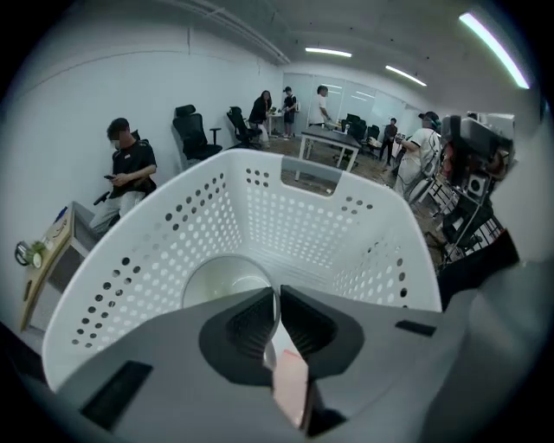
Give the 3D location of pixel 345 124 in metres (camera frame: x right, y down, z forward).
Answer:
(1.383, -1.959, 2.106)

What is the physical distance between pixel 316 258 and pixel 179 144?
2.680 meters

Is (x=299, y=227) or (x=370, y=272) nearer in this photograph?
(x=370, y=272)

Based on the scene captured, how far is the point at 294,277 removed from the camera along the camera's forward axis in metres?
0.265

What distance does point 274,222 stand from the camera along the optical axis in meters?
0.238

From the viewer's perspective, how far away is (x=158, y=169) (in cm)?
157.1

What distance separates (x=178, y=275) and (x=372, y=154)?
5314mm

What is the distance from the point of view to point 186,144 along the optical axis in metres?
1.617

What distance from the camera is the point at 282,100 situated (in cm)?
399.3

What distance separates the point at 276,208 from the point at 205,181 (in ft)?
0.377

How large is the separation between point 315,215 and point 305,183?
2019 mm

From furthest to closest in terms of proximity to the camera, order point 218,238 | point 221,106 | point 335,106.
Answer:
point 335,106 > point 221,106 > point 218,238

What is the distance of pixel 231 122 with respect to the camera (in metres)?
2.607

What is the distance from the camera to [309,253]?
0.253 m

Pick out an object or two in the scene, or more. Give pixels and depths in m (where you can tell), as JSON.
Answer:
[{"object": "white perforated basket", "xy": [286, 208], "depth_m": 0.209}, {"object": "cup", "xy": [221, 281]}]

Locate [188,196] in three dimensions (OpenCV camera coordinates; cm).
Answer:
(-11.0, -3.0, 14.3)

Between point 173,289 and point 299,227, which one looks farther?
point 299,227

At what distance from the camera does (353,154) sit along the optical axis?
147.2cm
